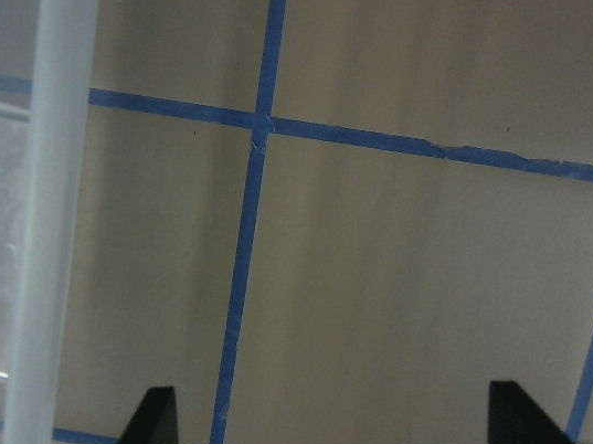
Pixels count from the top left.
Prompt: Would you say pixel <156, 118> sits under 5.3 inches away from the camera? Return a boolean.
Response: False

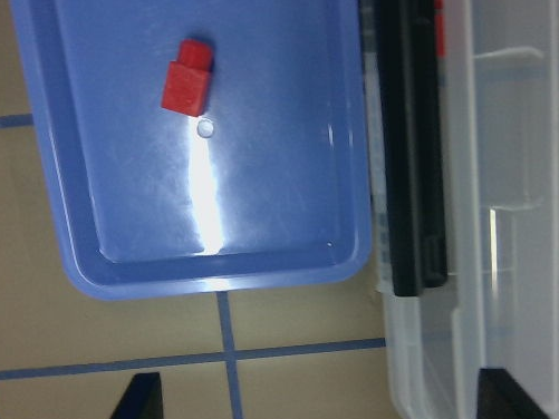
Prompt: Would you say pixel <355, 376> sits under 30 inches away from the camera? Return a boolean.
Response: True

